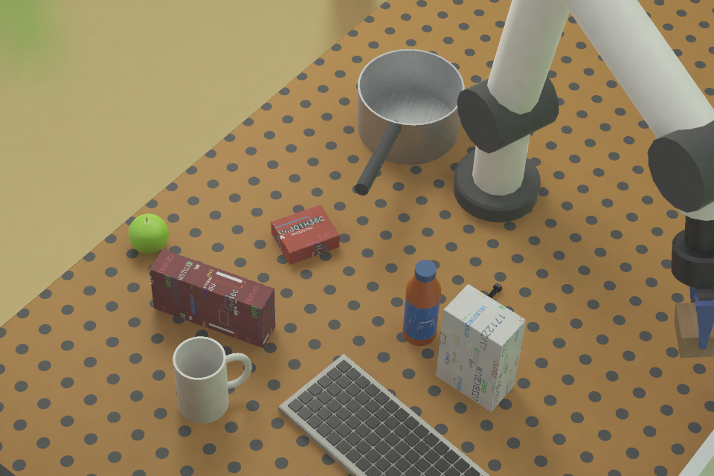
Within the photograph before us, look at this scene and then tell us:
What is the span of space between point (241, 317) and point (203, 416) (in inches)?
6.09

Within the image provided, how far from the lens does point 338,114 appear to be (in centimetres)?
254.0

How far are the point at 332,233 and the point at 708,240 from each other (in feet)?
1.976

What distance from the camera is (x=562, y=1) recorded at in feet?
6.694

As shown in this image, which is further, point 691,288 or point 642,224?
point 642,224

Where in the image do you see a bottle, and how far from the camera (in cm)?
(422, 305), 217.3 cm

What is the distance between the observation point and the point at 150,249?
2315mm

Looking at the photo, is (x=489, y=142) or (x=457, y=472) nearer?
(x=457, y=472)

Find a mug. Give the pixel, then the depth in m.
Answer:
(208, 390), 2.096 m

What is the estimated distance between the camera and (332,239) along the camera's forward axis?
2.340 meters

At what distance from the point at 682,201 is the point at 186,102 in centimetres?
186.6

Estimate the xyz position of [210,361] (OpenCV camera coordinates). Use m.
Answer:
(-0.205, 0.173, 2.155)

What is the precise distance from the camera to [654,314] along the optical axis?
2297mm

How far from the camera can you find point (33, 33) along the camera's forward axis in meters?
3.733

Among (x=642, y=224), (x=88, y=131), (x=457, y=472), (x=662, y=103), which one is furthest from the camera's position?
(x=88, y=131)

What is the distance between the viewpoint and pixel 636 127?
2539 millimetres

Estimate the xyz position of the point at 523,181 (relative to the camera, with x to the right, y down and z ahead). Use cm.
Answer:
(26.1, -8.8, 241.0)

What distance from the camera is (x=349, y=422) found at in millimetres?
2143

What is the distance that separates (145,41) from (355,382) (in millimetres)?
1759
